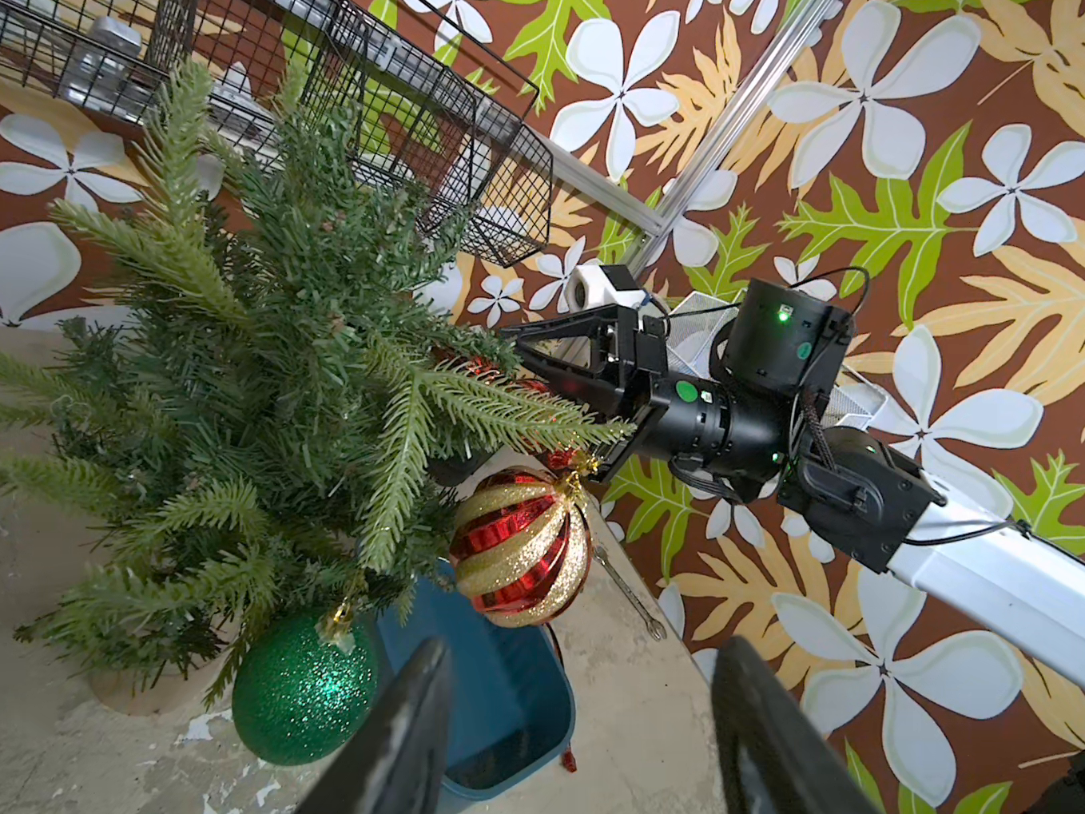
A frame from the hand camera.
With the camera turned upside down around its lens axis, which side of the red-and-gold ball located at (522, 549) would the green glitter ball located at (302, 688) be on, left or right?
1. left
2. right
2. right
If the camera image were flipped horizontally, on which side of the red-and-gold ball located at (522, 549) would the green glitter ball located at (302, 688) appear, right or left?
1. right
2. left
1. right
